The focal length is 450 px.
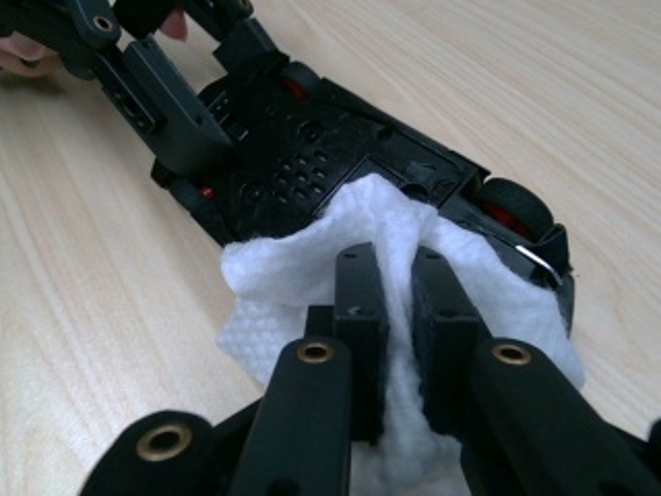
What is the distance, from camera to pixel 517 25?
273 mm

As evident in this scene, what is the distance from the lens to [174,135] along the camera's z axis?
0.146 meters

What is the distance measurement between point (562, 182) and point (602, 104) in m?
0.069

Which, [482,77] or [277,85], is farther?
[482,77]

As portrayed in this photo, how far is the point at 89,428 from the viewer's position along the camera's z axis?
0.426 feet

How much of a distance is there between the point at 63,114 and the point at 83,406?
0.480ft

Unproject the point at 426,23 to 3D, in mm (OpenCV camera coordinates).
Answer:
(59, -137, 272)

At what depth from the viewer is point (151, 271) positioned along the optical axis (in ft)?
0.532

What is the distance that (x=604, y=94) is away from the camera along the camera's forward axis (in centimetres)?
23.1

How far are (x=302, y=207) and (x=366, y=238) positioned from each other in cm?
4.8

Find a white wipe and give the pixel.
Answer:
(370, 222)

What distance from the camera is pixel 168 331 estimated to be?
14.8cm

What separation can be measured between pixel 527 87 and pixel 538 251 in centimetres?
16.1

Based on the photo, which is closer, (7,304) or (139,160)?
(7,304)

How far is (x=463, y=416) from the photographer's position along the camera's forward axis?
0.242ft

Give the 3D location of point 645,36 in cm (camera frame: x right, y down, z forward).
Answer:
(19.3, -13.0, 26.7)

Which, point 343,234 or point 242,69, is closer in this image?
point 343,234

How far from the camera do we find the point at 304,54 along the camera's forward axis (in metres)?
0.249
